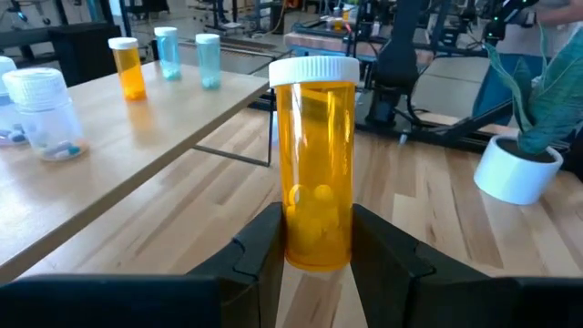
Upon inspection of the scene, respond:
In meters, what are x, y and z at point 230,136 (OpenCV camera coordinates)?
(-0.125, -0.061, 0.591)

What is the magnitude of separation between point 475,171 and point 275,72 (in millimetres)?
536

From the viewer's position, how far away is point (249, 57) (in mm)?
3962

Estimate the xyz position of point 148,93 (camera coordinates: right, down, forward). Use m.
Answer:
(-0.173, -0.088, 0.352)

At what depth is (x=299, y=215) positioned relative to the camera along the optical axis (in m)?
0.09

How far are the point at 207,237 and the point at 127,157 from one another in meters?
0.16

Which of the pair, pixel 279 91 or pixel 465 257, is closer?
pixel 279 91

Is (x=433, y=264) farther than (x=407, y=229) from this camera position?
No

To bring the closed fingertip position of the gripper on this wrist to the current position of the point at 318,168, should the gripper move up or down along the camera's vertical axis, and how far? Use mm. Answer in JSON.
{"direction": "up", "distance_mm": 19}

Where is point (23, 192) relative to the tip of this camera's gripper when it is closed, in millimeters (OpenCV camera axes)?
(-188, -2, 83)

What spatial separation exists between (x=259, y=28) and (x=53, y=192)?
17.644 ft

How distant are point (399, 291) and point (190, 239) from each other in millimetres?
335

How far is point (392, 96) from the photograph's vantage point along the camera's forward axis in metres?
0.60

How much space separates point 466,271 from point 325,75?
0.06m

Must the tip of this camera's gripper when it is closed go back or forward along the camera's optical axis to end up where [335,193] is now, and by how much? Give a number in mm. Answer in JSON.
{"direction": "back", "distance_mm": 18}

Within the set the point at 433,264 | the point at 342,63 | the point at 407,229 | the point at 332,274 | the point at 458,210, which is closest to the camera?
the point at 433,264

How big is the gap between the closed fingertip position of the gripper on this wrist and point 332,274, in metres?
0.24

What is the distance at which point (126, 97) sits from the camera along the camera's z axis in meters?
0.33

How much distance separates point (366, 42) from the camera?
1.60m

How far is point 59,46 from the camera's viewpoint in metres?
2.95

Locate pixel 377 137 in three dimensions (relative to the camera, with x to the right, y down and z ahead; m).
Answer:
(0.179, -0.063, 0.631)

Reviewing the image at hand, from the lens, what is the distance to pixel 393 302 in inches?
2.66

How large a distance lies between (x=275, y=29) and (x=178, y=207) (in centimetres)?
527.6

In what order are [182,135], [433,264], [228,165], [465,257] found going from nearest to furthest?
[433,264] → [182,135] → [465,257] → [228,165]

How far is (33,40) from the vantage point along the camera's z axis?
296.5cm

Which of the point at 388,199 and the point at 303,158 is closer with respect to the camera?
the point at 303,158

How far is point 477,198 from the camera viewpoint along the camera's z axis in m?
0.47
